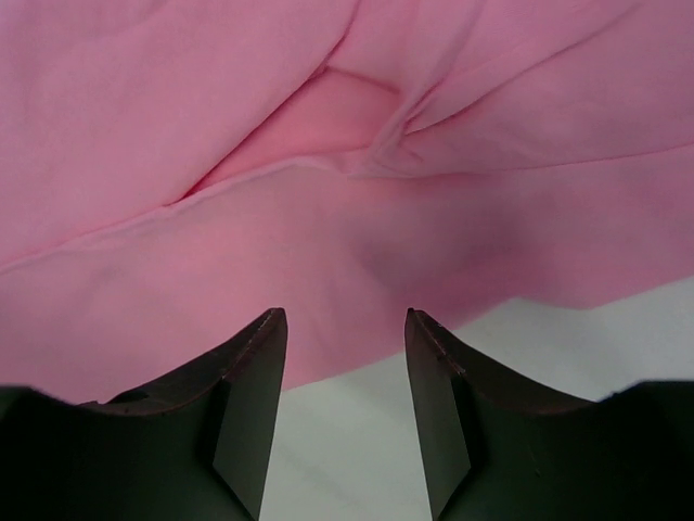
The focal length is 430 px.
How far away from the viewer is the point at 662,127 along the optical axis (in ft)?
0.564

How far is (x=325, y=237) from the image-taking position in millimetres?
204

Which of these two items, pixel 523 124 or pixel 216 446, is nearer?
pixel 216 446

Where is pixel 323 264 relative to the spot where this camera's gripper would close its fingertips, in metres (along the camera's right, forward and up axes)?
(-0.010, 0.061, 0.018)

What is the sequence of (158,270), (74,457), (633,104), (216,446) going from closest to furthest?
(74,457)
(216,446)
(633,104)
(158,270)

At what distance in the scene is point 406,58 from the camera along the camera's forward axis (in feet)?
0.553

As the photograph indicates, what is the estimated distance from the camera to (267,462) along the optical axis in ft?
0.397

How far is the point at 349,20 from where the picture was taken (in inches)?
6.47

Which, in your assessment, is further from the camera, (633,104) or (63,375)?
(63,375)

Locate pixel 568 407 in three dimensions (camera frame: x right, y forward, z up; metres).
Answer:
(0.034, 0.063, -0.022)

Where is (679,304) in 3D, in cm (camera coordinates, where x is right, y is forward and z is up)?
(16.3, 20.5, -2.2)

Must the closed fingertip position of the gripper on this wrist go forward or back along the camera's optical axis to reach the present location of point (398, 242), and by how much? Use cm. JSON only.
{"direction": "forward", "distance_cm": 5.3}

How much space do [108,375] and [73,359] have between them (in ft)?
0.073

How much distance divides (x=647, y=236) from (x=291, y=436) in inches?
8.65

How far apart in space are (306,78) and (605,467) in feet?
0.553

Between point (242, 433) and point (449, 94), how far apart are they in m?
0.148

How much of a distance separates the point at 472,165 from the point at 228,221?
11.5 cm

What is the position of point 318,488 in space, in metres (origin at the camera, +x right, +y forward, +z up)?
(-0.017, 0.281, -0.152)

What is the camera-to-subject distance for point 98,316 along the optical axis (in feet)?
0.770

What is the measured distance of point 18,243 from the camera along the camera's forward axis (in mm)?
218

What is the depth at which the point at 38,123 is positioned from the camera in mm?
191

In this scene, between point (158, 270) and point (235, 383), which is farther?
point (158, 270)

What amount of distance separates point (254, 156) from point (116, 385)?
169mm

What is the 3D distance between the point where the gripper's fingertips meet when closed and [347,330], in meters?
0.078

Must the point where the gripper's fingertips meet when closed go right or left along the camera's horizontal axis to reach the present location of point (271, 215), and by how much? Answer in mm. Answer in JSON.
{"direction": "left", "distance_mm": 34}

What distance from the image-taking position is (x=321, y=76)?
17.4 centimetres

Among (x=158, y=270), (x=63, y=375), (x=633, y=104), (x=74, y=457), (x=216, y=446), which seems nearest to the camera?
(x=74, y=457)
